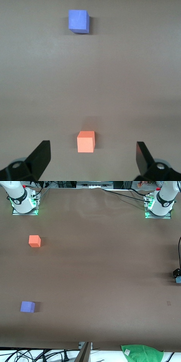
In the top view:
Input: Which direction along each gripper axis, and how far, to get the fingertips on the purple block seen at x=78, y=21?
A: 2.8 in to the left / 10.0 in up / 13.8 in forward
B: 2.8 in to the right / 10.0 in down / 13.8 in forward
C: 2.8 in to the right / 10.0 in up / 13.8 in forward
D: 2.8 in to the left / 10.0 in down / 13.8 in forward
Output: A
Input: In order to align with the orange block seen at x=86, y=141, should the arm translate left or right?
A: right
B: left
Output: B
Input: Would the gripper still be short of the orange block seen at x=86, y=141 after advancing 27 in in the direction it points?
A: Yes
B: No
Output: B
